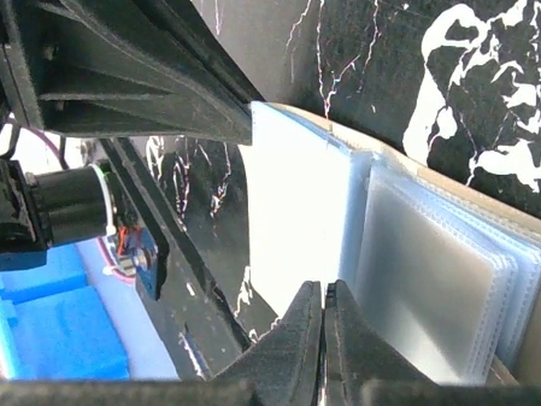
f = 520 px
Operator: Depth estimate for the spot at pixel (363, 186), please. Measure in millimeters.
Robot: 169 mm
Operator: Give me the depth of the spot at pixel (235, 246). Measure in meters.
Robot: 0.289 m
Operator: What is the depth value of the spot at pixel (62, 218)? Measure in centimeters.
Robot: 43.6 cm
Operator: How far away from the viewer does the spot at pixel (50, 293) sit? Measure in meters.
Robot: 0.679 m
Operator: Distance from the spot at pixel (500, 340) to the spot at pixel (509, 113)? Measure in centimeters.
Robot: 5.9 cm
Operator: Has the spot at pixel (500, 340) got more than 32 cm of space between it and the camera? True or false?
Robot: false
